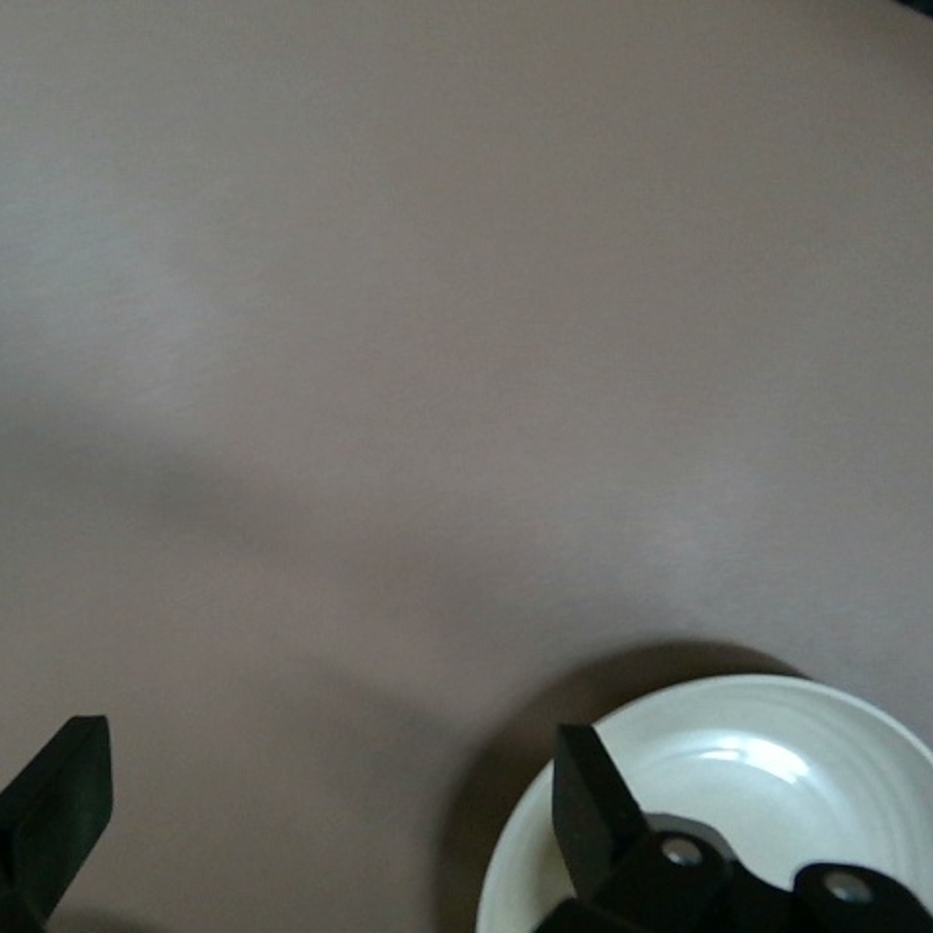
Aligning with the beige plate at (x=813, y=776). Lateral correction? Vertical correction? The offset is 7.1 in to the right and 2.7 in down.
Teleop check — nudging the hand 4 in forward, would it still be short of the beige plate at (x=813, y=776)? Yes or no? yes
